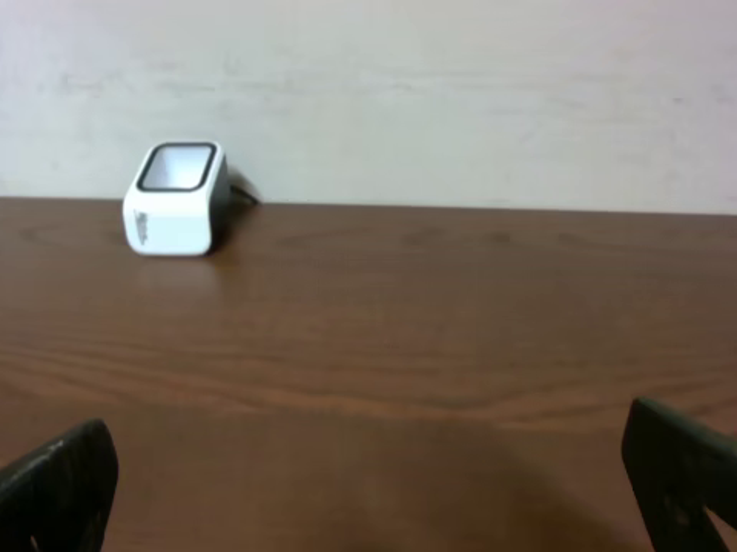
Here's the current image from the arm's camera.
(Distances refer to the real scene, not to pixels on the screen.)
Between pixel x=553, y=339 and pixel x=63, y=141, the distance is 61 cm.
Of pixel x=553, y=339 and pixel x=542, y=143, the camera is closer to pixel x=553, y=339.
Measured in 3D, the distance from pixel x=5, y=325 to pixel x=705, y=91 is 70 cm.
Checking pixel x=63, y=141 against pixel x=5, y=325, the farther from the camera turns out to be pixel x=63, y=141.
